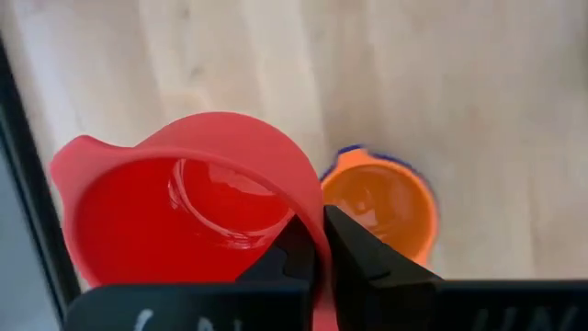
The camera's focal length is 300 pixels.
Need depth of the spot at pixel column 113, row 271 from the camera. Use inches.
3.8 inches.
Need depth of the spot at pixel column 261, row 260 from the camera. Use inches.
2.6 inches.
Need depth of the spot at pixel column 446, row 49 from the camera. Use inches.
8.3 inches.
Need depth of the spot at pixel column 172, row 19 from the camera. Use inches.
10.0 inches.
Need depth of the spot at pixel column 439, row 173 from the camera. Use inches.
8.9 inches.
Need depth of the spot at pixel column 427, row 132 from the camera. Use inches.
8.8 inches.
